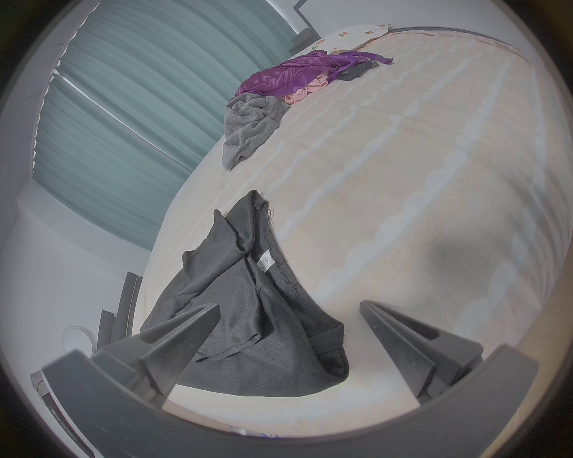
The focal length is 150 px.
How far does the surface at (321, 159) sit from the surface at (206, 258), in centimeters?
23 cm
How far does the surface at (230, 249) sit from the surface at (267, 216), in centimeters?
6 cm
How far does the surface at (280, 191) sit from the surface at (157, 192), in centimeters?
202 cm
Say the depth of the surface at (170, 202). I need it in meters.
1.60 m
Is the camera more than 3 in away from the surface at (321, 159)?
Yep
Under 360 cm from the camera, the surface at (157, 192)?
Yep
